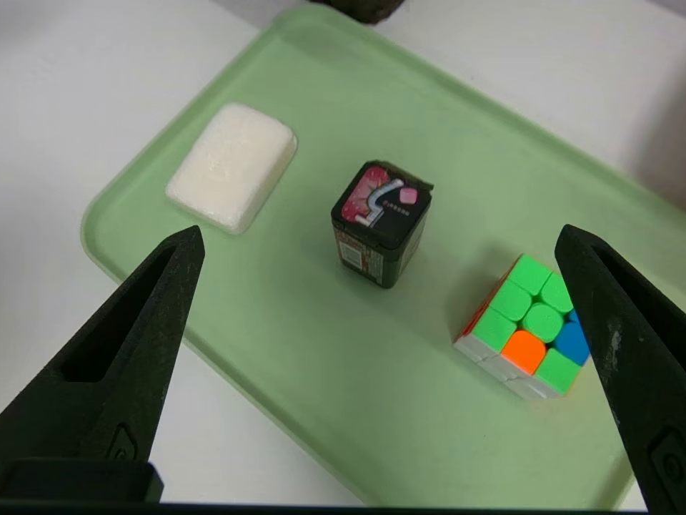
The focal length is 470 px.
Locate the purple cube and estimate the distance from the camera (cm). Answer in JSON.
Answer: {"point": null, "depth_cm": null}
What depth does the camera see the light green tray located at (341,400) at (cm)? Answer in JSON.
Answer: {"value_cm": 29.0}
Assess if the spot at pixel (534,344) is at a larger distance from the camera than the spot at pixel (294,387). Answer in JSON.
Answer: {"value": false}
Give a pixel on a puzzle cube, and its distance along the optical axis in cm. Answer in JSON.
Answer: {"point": [527, 325], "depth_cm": 24.2}
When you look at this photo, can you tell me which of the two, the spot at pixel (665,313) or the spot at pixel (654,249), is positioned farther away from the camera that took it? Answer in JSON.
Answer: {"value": "spot at pixel (654,249)"}
